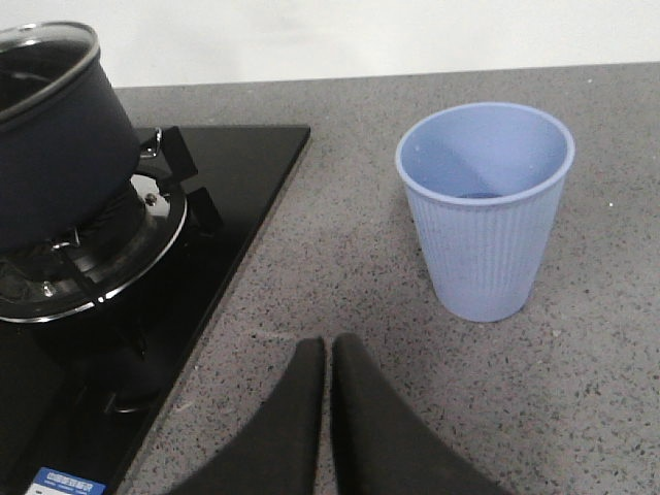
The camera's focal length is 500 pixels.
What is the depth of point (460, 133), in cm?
27.7
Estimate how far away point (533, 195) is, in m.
0.213
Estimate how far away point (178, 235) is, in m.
0.404
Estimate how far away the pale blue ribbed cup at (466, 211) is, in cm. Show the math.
True size ≈ 11.6 cm
Opposite edges: (439, 299), (501, 103)
Size in the image = √((501 − 439)² + (299 − 103)²) = 206 px
Depth = focal length × true size / size in the image = 500 × 11.6 / 206 = 28.2 cm
